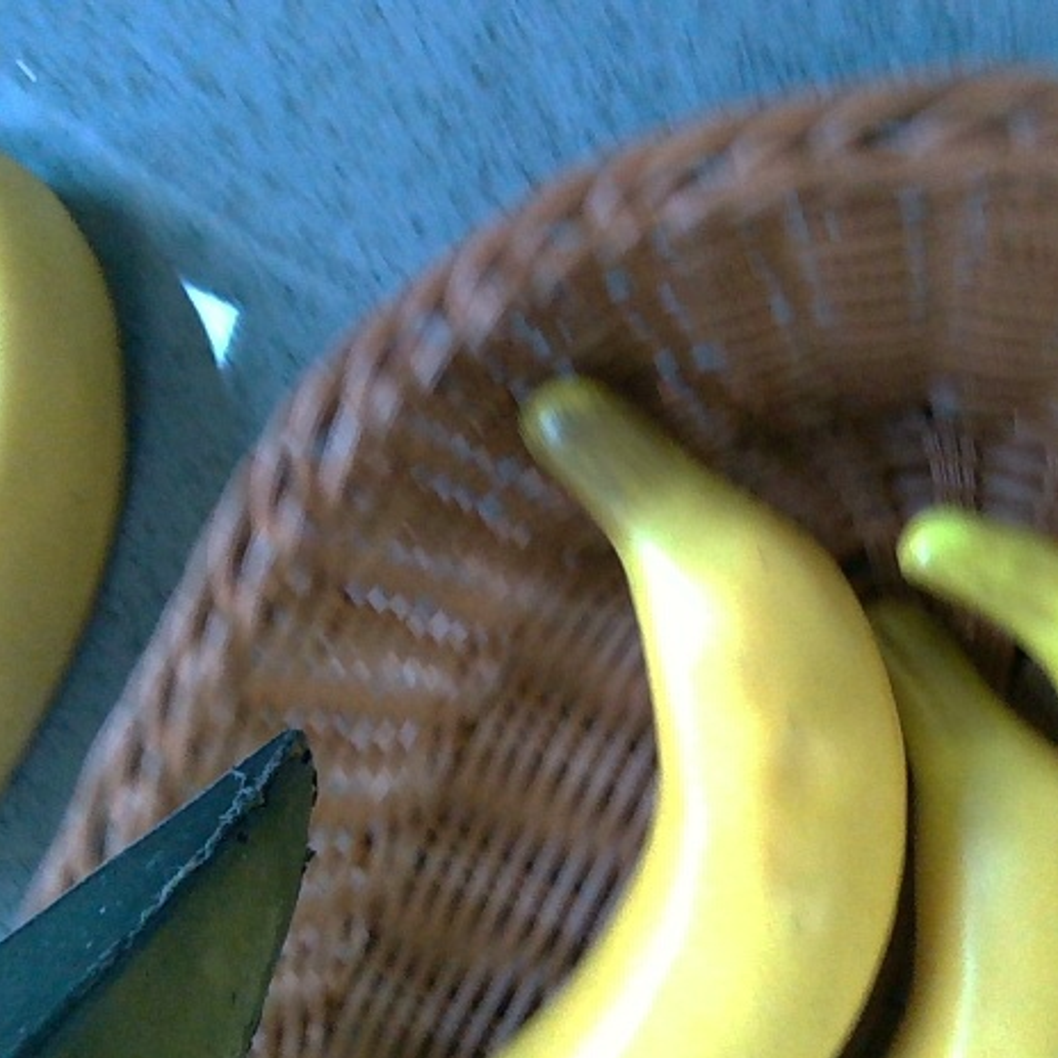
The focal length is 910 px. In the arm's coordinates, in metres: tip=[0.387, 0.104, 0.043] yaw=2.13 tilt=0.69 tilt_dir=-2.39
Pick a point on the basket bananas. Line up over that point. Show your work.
Basket bananas: pixel (764, 799)
Spot straight below the gripper: (705, 746)
Gap right in the image ≈ 0.010 m
Gap up in the image ≈ -0.007 m
Image right, in the arm's axes = (cos(yaw), sin(yaw)) = (cos(2.13), sin(2.13)) = (-0.531, 0.848)
Image up, in the arm's axes = (-sin(yaw), cos(yaw)) = (-0.848, -0.531)
Move = gap right × image right + gap up × image up = 0.010 × (-0.531, 0.848) + (-0.007) × (-0.848, -0.531) = (0.001, 0.012) m
Target = tip + move = (0.387, 0.104) + (0.001, 0.012) = (0.388, 0.116) m
Distance to move = √(0.001² + 0.012²) = 0.012 m
Already lined up (within 0.02 m)? 0.012 < 0.02, so yes
